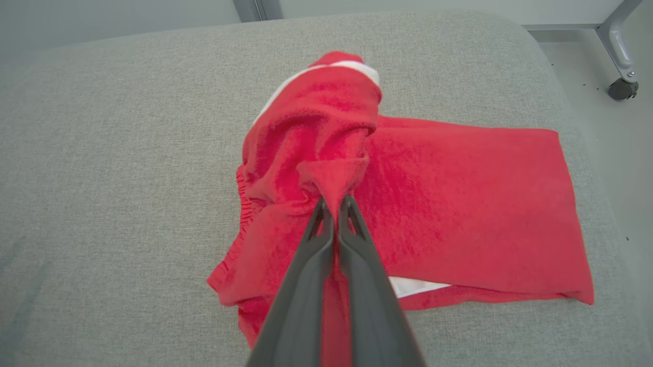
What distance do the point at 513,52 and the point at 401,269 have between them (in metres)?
0.31

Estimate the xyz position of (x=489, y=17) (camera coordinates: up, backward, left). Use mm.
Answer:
(217, -316, -213)

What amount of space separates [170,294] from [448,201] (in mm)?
245

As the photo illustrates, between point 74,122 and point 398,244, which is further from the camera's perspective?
point 74,122

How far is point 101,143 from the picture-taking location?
264mm

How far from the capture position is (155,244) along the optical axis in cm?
22.4

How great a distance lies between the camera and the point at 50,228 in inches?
9.45

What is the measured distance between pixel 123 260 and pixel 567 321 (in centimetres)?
38.1

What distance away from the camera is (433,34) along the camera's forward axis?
0.31 m

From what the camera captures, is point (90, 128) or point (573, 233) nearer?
point (573, 233)

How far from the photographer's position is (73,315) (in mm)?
210

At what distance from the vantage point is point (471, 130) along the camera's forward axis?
0.23 m

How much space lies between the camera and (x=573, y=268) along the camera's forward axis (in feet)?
0.64

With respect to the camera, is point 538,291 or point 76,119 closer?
point 538,291

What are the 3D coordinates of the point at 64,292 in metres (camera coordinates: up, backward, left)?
(-0.100, -0.219, 0.241)

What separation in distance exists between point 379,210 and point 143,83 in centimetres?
31.1

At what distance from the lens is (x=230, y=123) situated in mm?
263

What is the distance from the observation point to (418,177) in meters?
0.21

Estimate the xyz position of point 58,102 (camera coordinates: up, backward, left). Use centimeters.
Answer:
(10.0, -29.2, 32.9)

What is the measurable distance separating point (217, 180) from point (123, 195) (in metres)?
0.10

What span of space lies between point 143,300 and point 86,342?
0.06 metres
